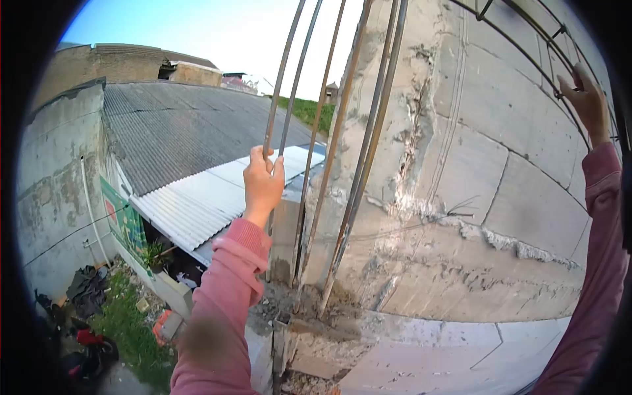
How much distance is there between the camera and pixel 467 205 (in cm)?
37.0

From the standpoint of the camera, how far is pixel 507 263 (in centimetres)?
38.1

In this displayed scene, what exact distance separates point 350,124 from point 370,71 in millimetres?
120

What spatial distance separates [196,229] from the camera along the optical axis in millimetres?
1929

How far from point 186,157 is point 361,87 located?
387.4 cm

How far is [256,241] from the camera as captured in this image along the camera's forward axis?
11.94 inches

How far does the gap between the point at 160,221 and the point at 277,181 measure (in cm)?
222.4

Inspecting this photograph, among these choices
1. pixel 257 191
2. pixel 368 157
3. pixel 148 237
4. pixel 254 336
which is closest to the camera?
pixel 368 157

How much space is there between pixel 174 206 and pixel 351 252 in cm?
259.1

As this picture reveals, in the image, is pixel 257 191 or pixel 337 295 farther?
pixel 337 295

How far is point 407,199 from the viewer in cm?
39.9

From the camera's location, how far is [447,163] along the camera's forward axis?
35.6cm

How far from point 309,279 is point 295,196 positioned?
0.767 feet

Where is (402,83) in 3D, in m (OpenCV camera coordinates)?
(0.144, -0.225, 0.317)

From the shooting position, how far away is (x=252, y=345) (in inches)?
13.44

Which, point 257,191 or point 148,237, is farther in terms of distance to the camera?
point 148,237

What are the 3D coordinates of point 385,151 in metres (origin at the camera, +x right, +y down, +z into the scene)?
(0.113, -0.096, 0.364)

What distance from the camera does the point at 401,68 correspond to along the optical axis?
30.8cm

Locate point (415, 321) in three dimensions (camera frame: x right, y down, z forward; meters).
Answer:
(0.262, 0.351, 0.475)

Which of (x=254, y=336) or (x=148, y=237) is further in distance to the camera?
(x=148, y=237)

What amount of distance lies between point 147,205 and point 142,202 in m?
0.127

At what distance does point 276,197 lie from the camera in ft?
1.118

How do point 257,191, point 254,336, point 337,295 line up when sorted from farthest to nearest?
1. point 337,295
2. point 254,336
3. point 257,191
